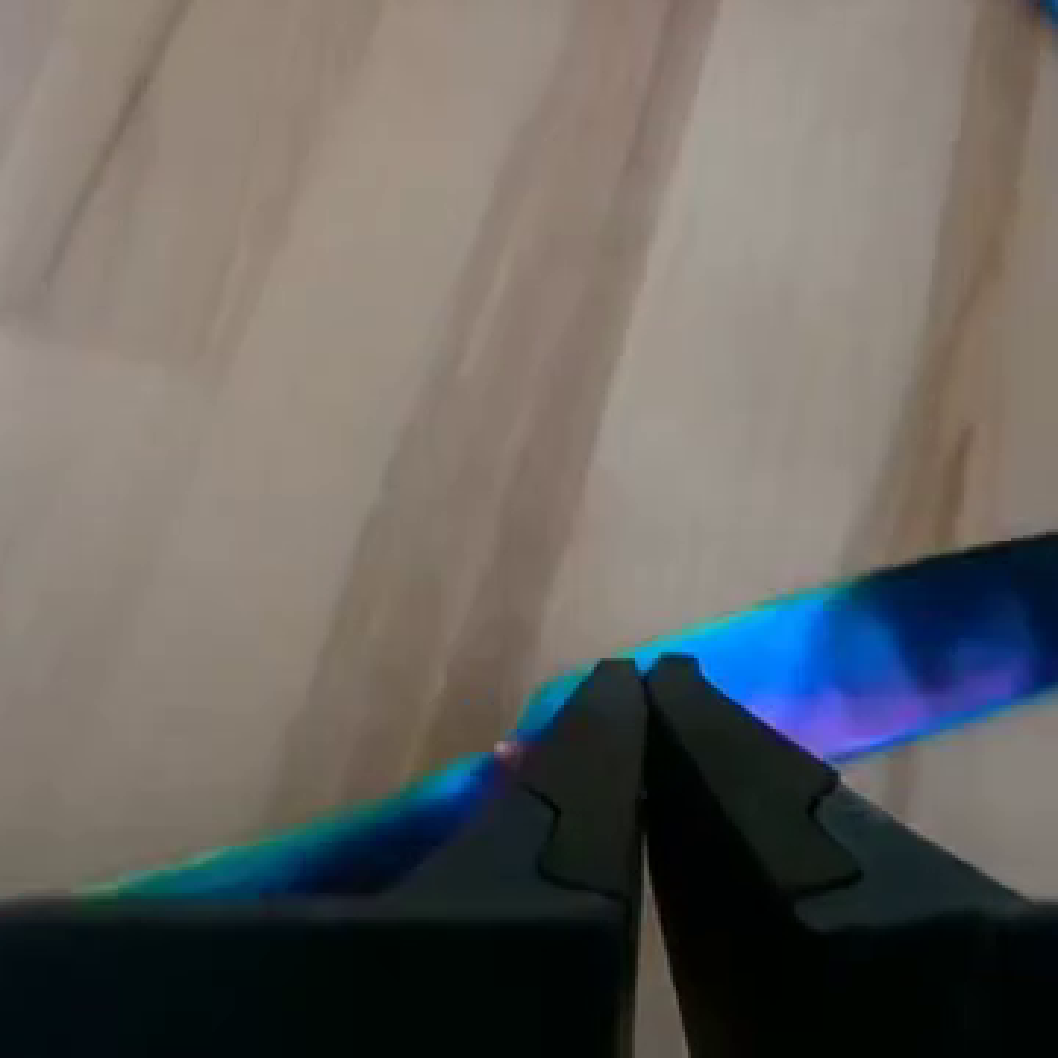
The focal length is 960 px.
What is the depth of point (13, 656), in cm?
10.8
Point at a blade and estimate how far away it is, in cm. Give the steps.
Pixel: (889, 656)
Opposite edges: (956, 553), (1003, 707)
Apparent span = √((1003 - 956)² + (707 - 553)²) = 161 px
Physical span ≈ 1.9 cm
Depth = focal length · physical span / apparent span = 960 · 1.9 / 161 = 11.3 cm
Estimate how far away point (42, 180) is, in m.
0.122
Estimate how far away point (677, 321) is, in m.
0.124
